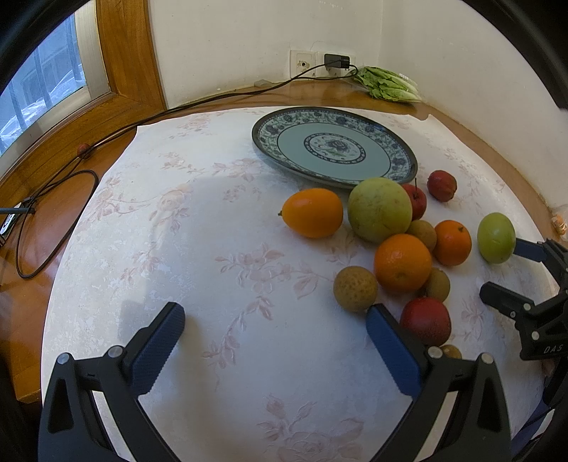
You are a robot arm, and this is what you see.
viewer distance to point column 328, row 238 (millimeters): 143
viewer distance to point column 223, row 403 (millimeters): 83
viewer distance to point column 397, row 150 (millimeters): 204
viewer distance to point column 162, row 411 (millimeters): 76
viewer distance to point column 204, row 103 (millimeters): 356
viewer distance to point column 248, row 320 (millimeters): 110
